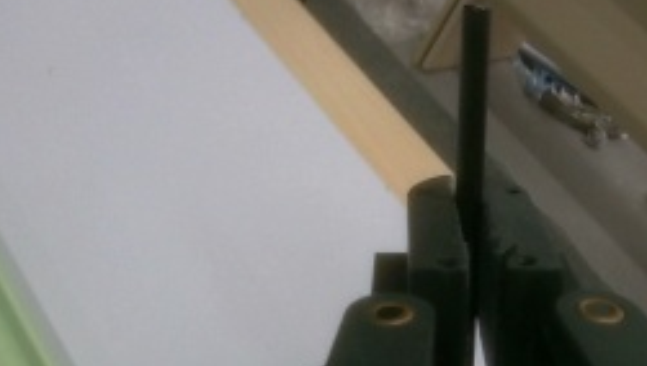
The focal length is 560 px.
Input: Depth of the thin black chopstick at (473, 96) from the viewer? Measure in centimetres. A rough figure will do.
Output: 9 cm.
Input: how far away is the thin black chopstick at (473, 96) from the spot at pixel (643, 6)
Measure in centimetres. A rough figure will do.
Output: 158 cm.
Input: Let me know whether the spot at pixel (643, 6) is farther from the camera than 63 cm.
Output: Yep.
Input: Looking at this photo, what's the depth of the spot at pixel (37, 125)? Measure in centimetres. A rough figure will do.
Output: 34 cm.
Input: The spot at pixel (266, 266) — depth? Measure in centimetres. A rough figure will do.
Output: 33 cm.
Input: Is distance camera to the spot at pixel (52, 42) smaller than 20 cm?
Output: Nope.
